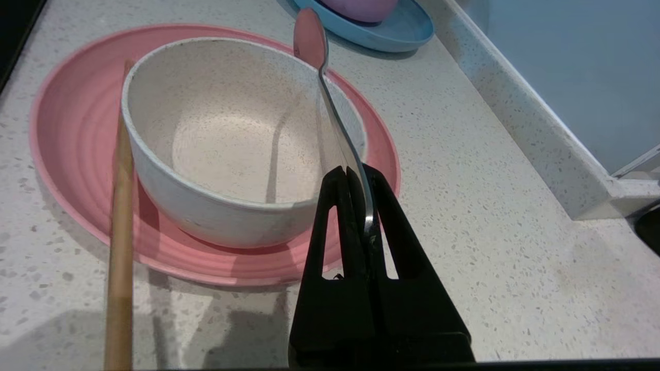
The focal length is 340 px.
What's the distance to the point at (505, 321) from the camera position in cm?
21.0 centimetres
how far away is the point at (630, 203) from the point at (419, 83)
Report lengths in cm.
22.9 centimetres
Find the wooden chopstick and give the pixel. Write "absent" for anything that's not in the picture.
(121, 232)
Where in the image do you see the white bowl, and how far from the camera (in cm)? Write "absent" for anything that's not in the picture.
(216, 134), 20.2 centimetres
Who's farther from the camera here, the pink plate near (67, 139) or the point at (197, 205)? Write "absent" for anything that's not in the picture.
The pink plate near (67, 139)
